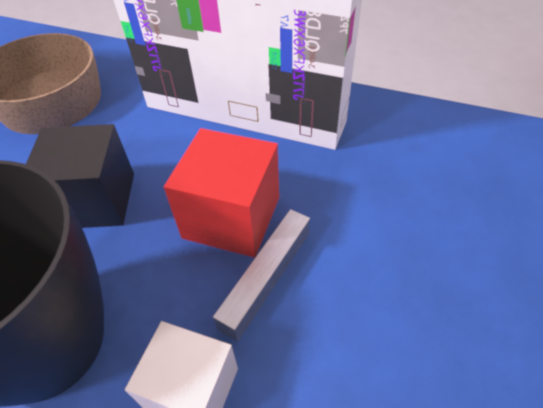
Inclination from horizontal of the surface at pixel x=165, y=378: 0°
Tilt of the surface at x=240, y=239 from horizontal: 90°
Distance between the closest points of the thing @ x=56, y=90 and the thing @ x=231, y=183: 13.2 cm
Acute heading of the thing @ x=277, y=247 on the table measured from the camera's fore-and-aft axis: 33°
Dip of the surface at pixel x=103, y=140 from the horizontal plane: 0°
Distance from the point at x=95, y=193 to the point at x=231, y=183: 8.9 cm
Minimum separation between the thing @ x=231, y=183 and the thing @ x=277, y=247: 0.7 cm
